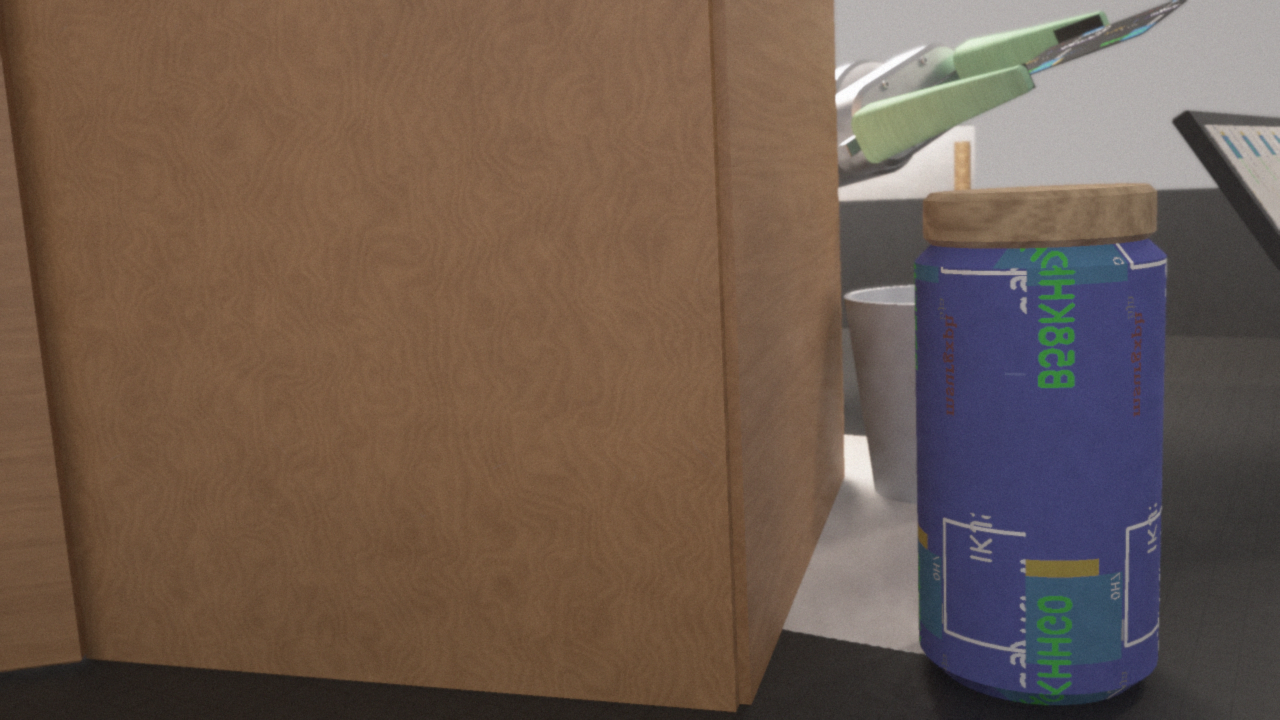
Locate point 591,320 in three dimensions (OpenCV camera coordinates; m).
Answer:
(-0.014, -0.011, 0.326)

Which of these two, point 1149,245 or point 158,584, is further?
point 158,584

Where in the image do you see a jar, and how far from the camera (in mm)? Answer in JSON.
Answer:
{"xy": [1040, 438], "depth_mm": 310}

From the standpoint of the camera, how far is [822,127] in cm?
50.1

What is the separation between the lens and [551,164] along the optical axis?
32.1 centimetres

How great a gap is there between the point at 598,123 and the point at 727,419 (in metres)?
0.089

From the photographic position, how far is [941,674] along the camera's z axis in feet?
1.153

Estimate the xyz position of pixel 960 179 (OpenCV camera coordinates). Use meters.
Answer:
(0.546, -0.308, 1.965)

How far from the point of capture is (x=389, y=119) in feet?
1.091

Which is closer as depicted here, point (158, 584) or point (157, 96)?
point (157, 96)

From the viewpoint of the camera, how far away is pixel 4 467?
1.227 feet

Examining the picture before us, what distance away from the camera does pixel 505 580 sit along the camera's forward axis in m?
0.347

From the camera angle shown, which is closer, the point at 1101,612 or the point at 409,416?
the point at 1101,612

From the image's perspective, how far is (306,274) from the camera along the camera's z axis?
348mm

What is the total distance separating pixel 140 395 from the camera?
0.372 meters

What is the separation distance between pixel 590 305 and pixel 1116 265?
5.56 inches

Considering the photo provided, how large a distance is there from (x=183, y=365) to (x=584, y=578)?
14.5 centimetres

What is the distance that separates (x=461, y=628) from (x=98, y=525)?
13.3 cm
